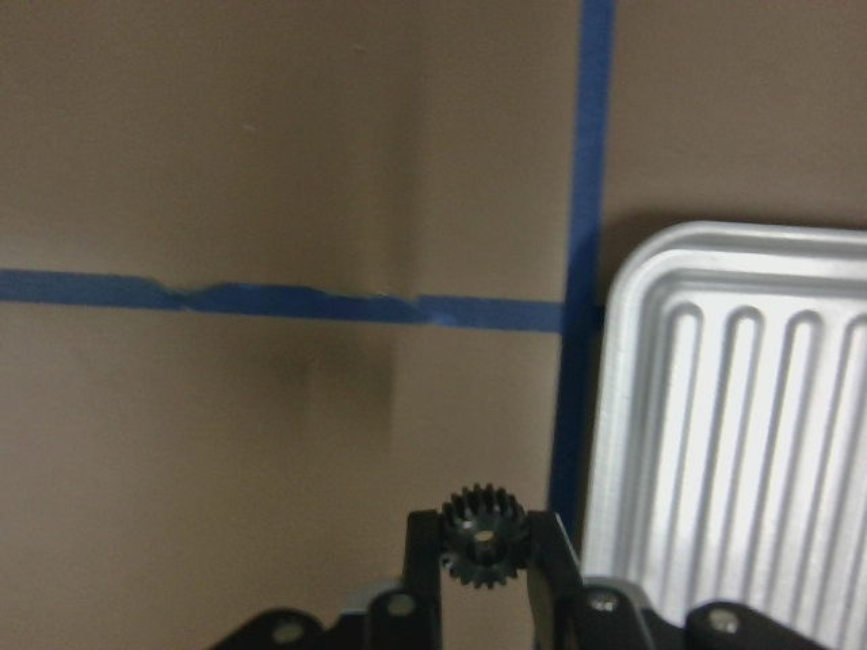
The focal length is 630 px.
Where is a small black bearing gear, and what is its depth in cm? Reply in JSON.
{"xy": [485, 528], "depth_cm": 14.5}
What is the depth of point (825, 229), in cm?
19.6
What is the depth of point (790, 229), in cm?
19.5
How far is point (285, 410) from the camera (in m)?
0.206
